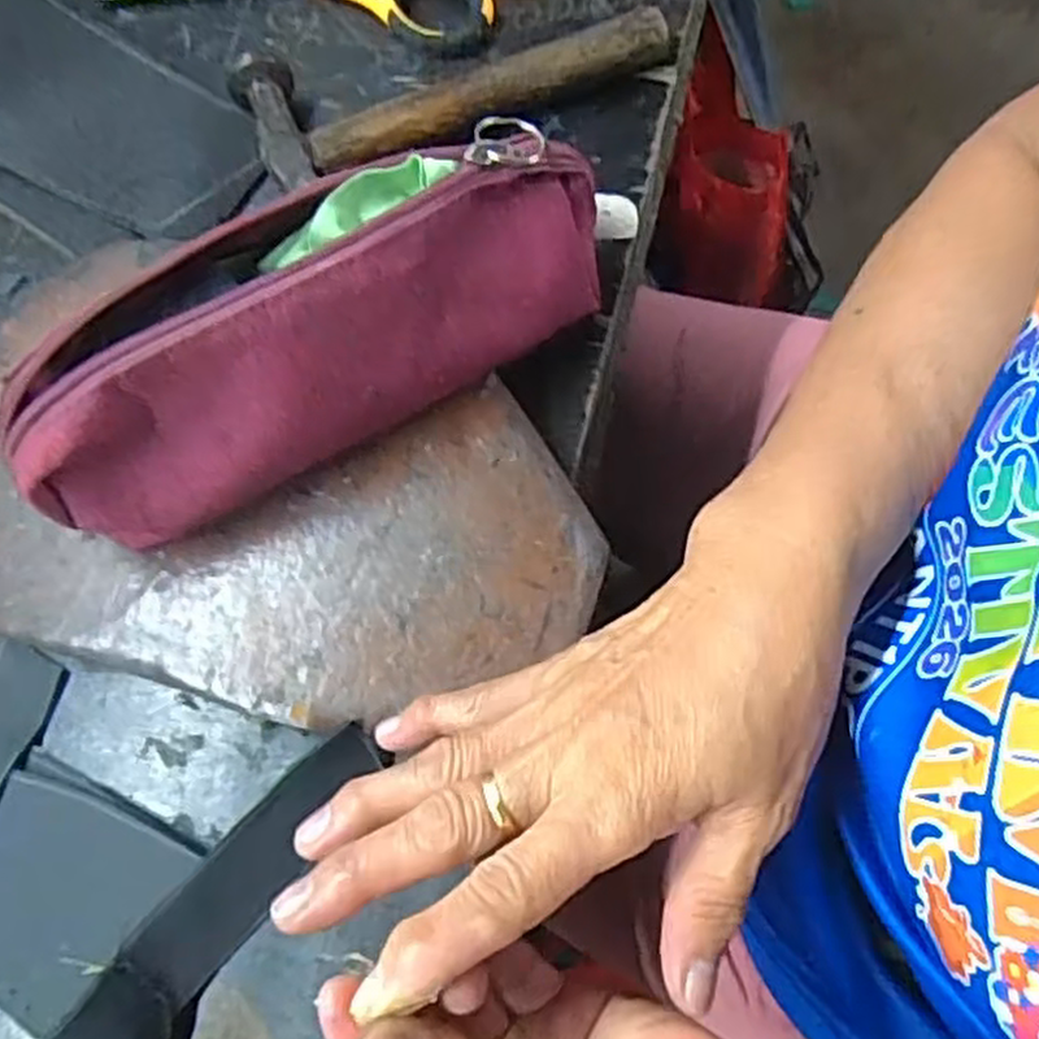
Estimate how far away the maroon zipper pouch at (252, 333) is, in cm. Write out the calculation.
Edge pixels: (14, 484), (591, 175)
Real size across the view ≈ 23.9 cm
Apparent size = √((591 - 14)² + (484 - 175)²) = 655 px
Focal length ≈ 910 px
Distance from the camera = focal length × real size / apparent size = 910 × 23.9 / 655 = 33.2 cm
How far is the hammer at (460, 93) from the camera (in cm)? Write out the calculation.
Edge pixels: (259, 126), (672, 56)
Real size across the view ≈ 18.9 cm
Apparent size = √((672 - 259)² + (126 - 56)²) = 419 px
Distance from the camera = focal length × real size / apparent size = 910 × 18.9 / 419 = 41.0 cm
